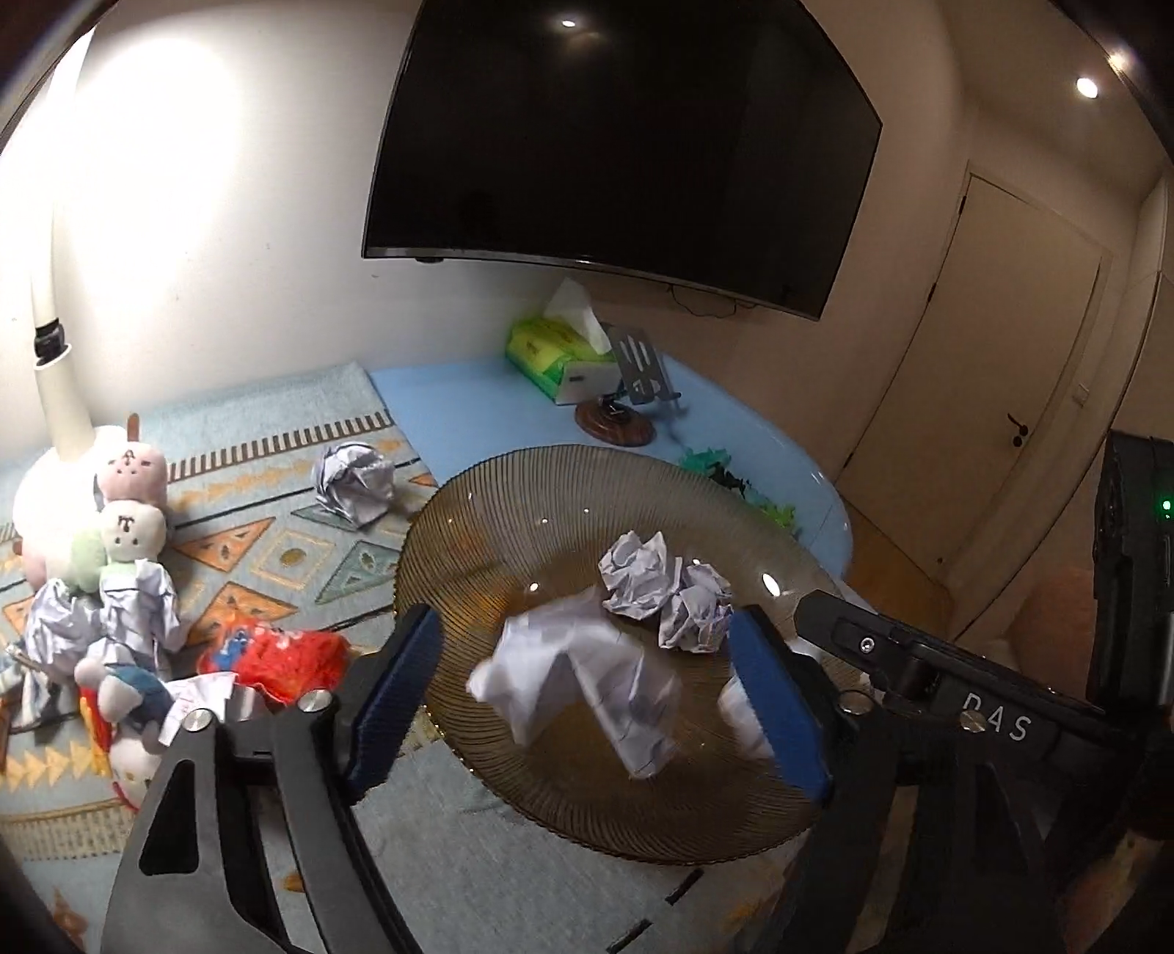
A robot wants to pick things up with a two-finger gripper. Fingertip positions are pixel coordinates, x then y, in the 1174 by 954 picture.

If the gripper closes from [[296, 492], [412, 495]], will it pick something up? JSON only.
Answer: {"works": true}

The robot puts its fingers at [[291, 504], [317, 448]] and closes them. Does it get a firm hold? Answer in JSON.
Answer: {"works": false, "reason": "misses"}

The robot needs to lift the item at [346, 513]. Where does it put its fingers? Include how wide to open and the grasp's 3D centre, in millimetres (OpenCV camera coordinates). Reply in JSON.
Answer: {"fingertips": [[298, 484], [409, 498]], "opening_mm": 85, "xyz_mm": [-162, 1, 289]}

